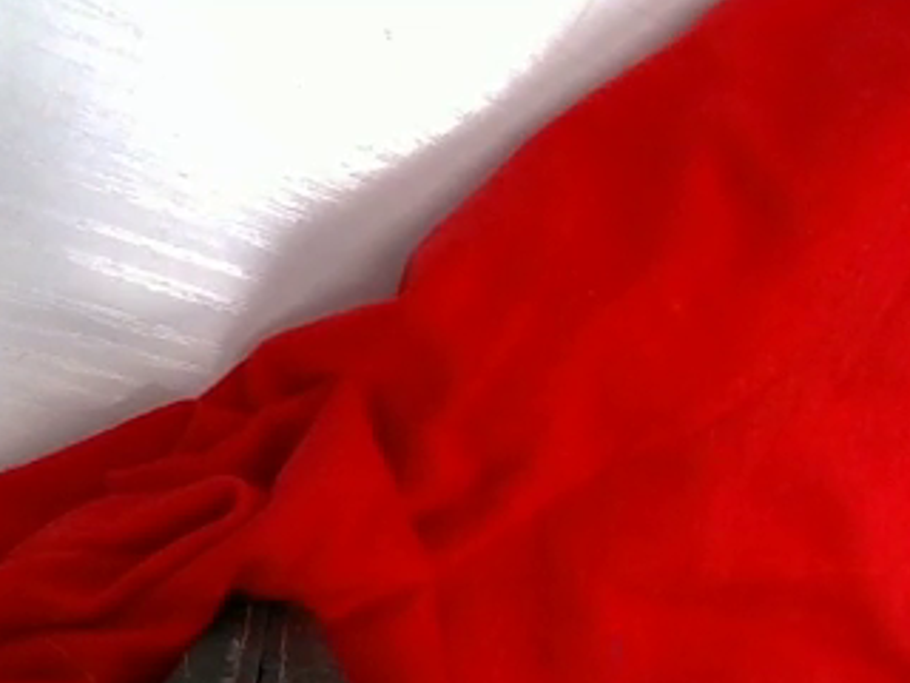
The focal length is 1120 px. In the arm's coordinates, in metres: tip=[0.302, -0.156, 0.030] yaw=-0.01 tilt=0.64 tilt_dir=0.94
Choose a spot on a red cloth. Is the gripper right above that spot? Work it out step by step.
Red cloth: at (755, 465)
Going straight down, the gripper lands at: (219, 565)
Offset right in the image ≈ 0.091 m
Offset up in the image ≈ 0.006 m
Image right, in the arm's axes = (cos(yaw), sin(yaw)) = (cos(-0.01), sin(-0.01)) = (1.000, -0.010)
Image up, in the arm's axes = (-sin(yaw), cos(yaw)) = (0.010, 1.000)
Move = offset right × image right + offset up × image up = 0.091 × (1.000, -0.010) + 0.006 × (0.010, 1.000) = (0.091, 0.005) m
Goal = tip + move = (0.302, -0.156) + (0.091, 0.005) = (0.393, -0.151) m
Length of the move = √(0.091² + 0.005²) = 0.091 m
Lined up (within 0.02 m)? 0.091 ≥ 0.02, so no
